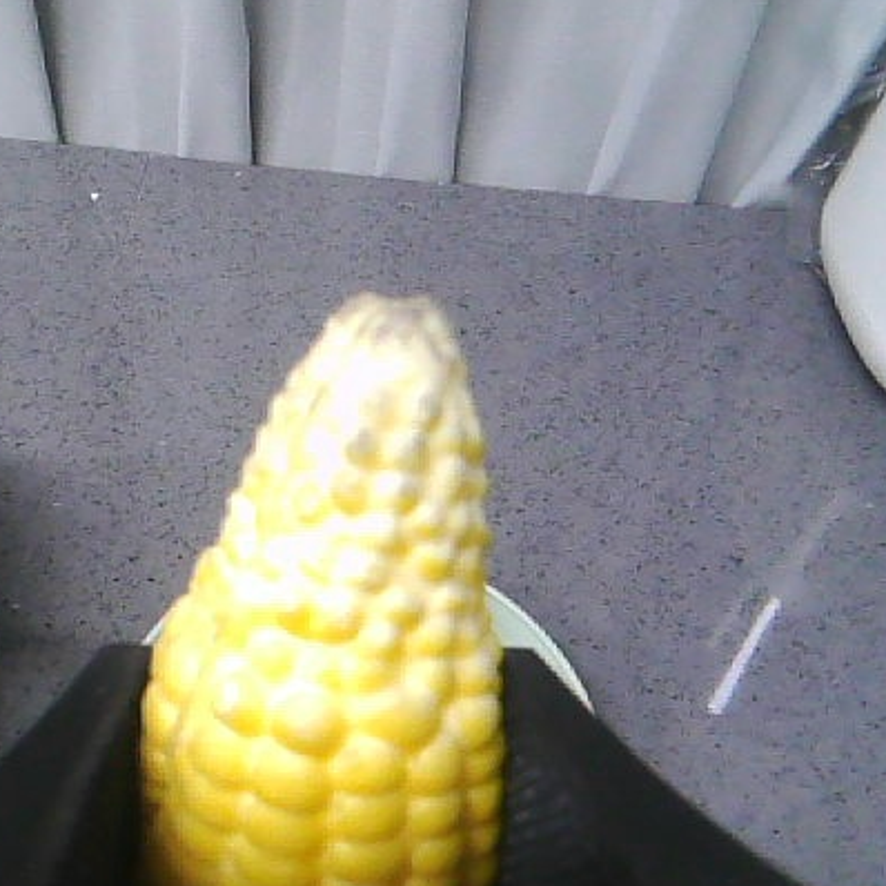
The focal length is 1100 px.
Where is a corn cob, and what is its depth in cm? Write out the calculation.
Location: (326, 693)
Edges: (155, 653), (498, 673)
Span in the image = sqrt((498 - 155)^2 + (673 - 653)^2) = 344 px
Physical span: about 3.3 cm
Depth = focal length * physical span / span in the image = 1100 * 3.3 / 344 = 10.6 cm
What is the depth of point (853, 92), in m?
0.628
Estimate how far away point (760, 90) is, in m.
0.646
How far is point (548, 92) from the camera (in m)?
0.664
